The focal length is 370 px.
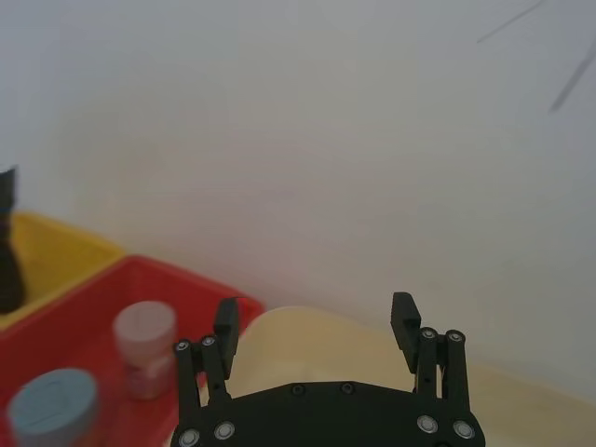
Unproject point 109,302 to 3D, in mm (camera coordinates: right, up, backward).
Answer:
(-208, -88, -403)

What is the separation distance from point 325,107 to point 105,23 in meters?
0.270

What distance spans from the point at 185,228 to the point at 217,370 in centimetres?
36.8

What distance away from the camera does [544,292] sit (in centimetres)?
35.5

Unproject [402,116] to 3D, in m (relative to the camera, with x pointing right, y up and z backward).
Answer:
(0.096, 0.098, -0.338)

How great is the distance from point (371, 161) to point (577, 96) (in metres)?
0.172

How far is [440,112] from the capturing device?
0.325 metres

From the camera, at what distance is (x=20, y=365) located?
1.048 ft

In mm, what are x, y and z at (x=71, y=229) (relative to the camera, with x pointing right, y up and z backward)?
(-282, -8, -453)

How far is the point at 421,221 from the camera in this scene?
370 mm

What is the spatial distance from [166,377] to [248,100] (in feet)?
0.934

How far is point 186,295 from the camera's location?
408mm

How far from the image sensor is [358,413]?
102mm

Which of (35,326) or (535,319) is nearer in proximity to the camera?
(35,326)

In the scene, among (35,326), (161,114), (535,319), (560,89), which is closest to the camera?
(560,89)

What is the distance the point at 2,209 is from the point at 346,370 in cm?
38.8

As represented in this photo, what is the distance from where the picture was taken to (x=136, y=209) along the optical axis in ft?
1.633

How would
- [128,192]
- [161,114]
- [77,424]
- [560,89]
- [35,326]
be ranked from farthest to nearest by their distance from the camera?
1. [128,192]
2. [161,114]
3. [35,326]
4. [560,89]
5. [77,424]

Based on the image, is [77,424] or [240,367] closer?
[77,424]

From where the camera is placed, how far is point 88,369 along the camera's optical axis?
0.360m

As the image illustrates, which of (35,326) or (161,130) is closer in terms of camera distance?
(35,326)

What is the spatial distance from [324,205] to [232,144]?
12.3 centimetres

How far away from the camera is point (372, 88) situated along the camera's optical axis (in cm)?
33.7
